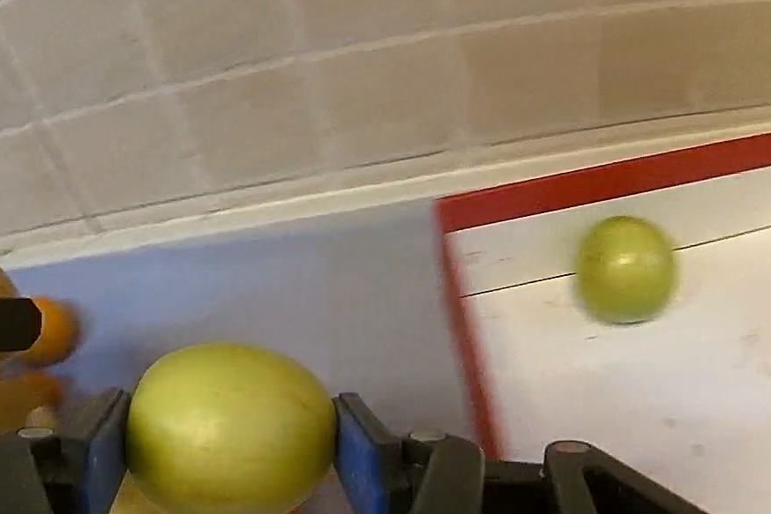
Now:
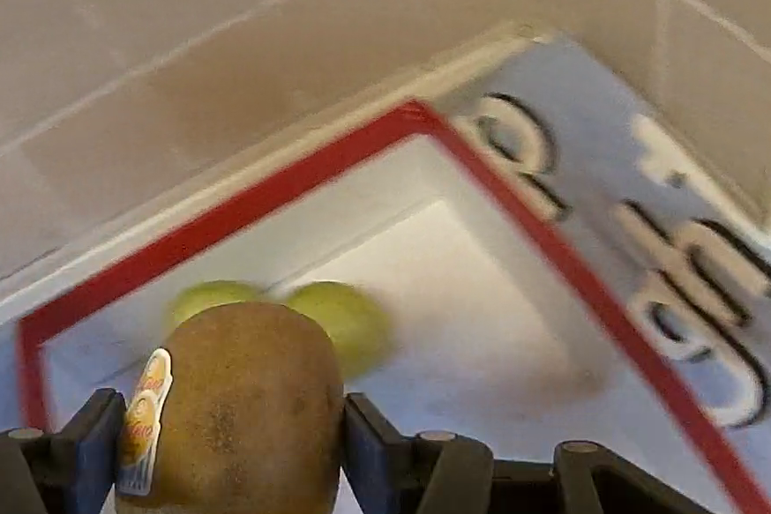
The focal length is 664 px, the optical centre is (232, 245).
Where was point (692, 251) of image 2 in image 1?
out of view
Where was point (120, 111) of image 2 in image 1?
[563, 42]
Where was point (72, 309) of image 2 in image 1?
[491, 209]
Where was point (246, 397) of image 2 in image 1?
moved
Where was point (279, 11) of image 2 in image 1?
[713, 12]
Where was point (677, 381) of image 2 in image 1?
out of view
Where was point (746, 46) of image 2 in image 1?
out of view
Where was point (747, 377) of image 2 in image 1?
out of view
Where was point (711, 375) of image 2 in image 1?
out of view
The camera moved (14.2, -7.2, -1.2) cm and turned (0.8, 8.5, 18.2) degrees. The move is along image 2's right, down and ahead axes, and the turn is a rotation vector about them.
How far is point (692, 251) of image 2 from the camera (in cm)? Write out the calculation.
Match in image 1: out of view, so can't triangulate
Estimated depth ≈ 22.8 cm
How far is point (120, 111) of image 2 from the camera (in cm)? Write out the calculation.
Match in image 1: (563, 42)
Lens distortion: too large to triangulate
Estimated depth ≈ 33.1 cm
